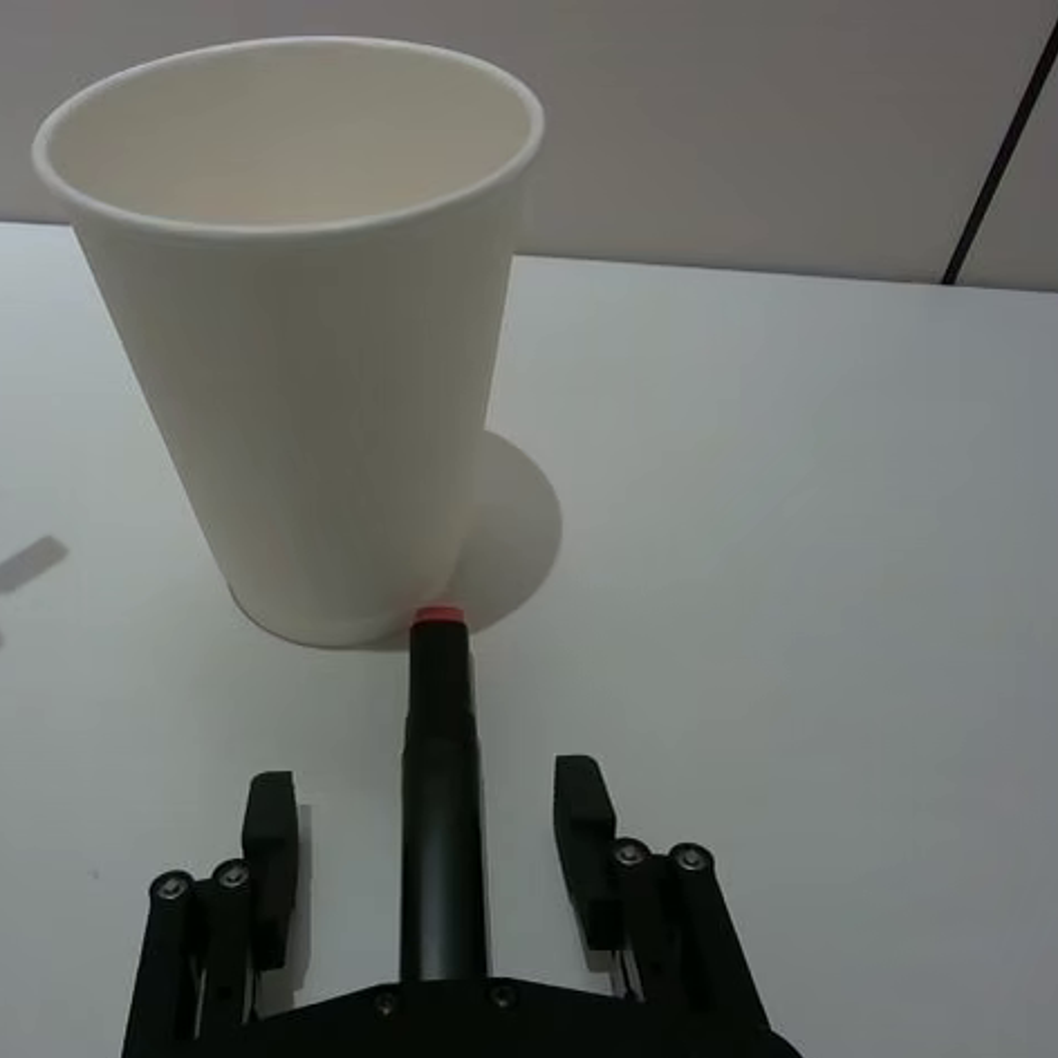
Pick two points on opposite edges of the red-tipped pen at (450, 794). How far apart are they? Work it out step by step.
True size ≈ 1.5 cm
Edge pixels: (402, 794), (480, 794)
Size in pixels = 480 - 402 = 78 px
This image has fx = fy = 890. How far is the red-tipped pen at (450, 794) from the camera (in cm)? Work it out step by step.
Distance = focal length · true size / size in pixels = 890 · 1.5 / 78 = 17.1 cm
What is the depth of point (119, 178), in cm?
16.9
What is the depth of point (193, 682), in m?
0.208
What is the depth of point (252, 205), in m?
0.196
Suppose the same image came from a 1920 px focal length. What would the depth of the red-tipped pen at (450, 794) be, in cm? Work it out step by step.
Distance = focal length · true size / size in pixels = 1920 · 1.5 / 78 = 36.9 cm
